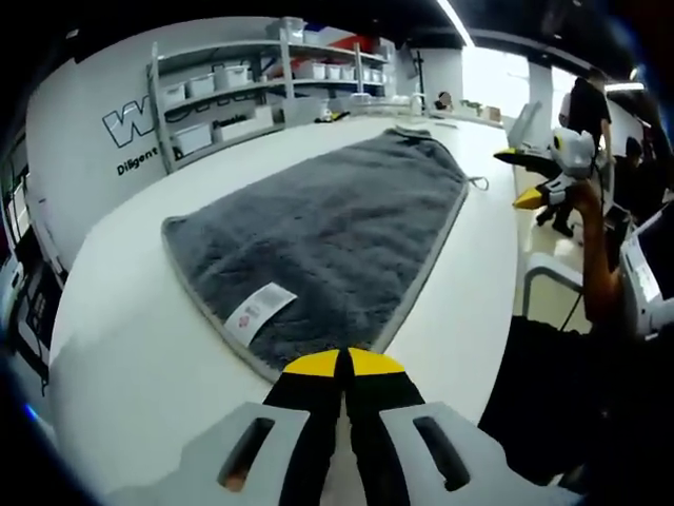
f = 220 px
| pixel (269,92) camera depth | 7.8 feet |
| estimated 3D distance, pixel (455,256) to pixel (311,110) | 8.6 feet |
| pixel (503,280) range from camera | 0.5 feet |
| greater camera distance (pixel (311,110), pixel (455,256)) | pixel (311,110) |
| Distance (pixel (269,92), pixel (171,159)) | 5.6 feet |
